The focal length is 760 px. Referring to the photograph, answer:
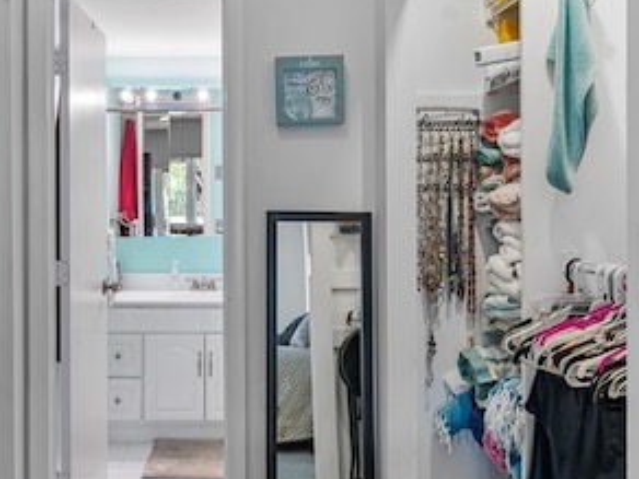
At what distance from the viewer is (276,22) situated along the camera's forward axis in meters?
2.65

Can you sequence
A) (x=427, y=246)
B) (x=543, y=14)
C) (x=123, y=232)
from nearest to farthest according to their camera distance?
(x=543, y=14), (x=427, y=246), (x=123, y=232)

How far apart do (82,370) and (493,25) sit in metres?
1.97

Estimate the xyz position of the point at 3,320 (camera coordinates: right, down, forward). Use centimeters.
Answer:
(-103, 26, 233)

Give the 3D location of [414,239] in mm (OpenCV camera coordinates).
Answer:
(303, -1, 2598)

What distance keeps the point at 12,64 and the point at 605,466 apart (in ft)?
6.67

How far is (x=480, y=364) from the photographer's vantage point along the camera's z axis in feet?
8.61

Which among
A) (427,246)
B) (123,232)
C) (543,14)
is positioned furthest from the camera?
(123,232)

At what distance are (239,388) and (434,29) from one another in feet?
4.72

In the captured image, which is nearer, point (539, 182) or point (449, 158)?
point (539, 182)

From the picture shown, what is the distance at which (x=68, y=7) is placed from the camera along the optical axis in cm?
273

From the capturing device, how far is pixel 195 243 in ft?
15.8

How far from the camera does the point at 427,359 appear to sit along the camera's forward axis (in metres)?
2.78

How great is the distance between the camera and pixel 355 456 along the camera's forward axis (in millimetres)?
2657

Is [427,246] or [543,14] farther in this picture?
[427,246]

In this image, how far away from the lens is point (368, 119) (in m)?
2.70

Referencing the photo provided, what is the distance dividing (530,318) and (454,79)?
3.03 feet

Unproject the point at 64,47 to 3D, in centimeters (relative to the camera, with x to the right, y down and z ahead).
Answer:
(-95, -72, 269)

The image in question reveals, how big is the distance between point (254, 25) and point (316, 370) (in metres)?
1.22

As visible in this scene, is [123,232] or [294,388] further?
[123,232]

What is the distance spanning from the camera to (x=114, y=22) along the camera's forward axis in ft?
12.9

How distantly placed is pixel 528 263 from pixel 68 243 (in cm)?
157

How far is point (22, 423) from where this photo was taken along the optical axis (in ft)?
8.04
